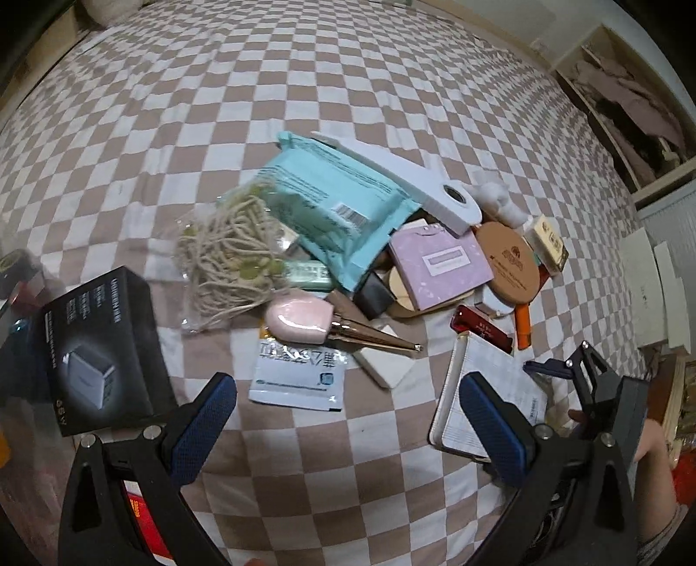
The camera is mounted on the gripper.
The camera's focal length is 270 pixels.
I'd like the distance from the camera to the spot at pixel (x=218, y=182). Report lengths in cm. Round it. About 21 cm
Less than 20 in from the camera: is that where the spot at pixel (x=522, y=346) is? Yes
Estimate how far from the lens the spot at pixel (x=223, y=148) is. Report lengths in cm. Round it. About 22 cm
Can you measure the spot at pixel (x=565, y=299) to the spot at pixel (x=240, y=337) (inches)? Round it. About 16 in
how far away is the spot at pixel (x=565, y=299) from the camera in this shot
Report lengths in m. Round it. About 0.29 m
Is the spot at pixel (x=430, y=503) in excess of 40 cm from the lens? No
